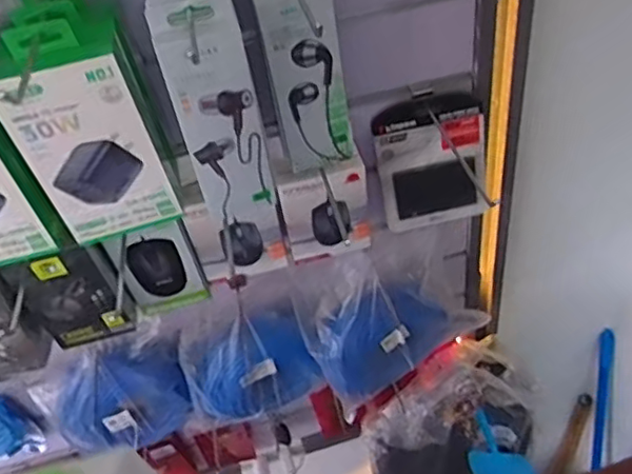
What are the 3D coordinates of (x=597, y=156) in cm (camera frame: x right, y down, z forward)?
(47.7, -13.5, 98.6)

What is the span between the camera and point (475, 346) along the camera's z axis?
38.84 inches

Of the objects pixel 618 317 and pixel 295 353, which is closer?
pixel 295 353

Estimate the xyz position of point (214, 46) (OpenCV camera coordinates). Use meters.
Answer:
(-0.072, -0.137, 0.437)

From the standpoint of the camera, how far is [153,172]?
516mm

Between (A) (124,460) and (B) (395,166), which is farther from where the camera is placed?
(B) (395,166)

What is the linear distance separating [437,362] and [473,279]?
6.34 inches

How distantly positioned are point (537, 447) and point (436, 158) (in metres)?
1.063

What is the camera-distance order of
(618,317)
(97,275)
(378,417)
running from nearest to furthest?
(97,275) < (378,417) < (618,317)

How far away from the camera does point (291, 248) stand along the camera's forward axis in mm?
727

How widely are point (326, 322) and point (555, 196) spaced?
1.872ft

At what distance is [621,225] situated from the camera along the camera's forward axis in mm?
1083

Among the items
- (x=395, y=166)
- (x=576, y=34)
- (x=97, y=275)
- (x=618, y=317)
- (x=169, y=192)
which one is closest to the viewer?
(x=169, y=192)

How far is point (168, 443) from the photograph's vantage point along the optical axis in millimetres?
1014

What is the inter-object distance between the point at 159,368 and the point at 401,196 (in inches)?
14.99

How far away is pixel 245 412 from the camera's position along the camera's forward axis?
0.887m

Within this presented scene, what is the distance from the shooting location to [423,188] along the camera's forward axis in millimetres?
724

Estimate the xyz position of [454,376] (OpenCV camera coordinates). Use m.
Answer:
(0.226, 0.226, 0.994)

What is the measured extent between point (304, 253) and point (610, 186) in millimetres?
611

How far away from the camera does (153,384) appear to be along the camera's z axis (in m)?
0.835

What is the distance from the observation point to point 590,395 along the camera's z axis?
1.392 metres

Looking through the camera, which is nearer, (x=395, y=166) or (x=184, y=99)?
(x=184, y=99)

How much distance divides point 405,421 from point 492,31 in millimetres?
656
